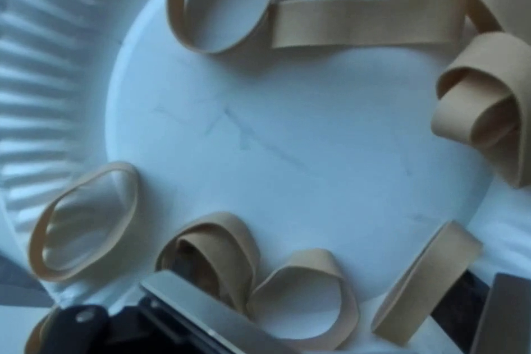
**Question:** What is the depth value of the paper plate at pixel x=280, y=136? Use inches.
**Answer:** 5.9 in.

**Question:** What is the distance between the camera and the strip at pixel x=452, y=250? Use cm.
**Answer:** 14.4 cm.

